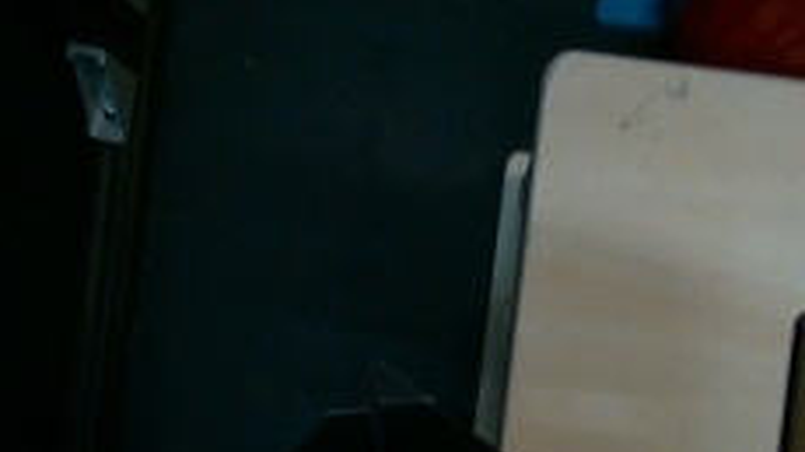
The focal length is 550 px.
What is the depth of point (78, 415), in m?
0.30
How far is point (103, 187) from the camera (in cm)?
31.2
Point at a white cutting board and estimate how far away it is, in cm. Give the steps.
Pixel: (663, 282)
Endpoints: (509, 402), (782, 402)
Span in the image = 782 - 509 = 273 px
True span ≈ 7.9 cm
Distance = focal length * true span / span in the image = 550 * 7.9 / 273 = 15.9 cm
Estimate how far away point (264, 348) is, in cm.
31.1
